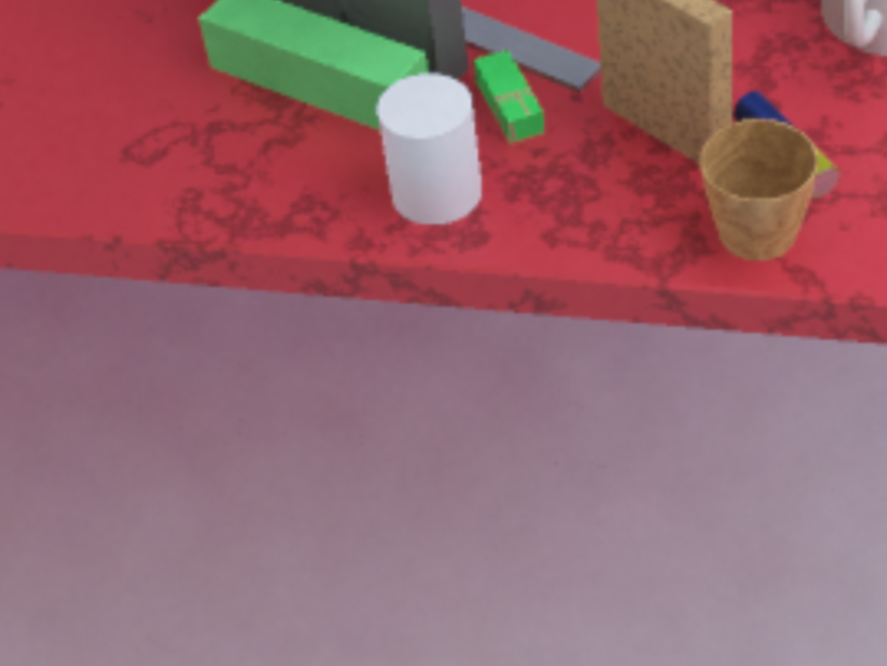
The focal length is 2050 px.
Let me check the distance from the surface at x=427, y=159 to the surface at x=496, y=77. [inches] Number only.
4

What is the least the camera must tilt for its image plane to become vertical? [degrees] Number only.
48

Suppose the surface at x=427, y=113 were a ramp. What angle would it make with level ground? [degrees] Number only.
0

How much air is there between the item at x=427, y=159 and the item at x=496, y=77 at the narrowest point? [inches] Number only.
1

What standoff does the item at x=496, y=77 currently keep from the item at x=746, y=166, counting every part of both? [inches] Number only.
4

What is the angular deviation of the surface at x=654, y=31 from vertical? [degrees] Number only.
0

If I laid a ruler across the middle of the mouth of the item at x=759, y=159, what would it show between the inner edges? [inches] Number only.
2

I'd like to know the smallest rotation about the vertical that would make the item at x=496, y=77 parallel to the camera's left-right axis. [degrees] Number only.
71

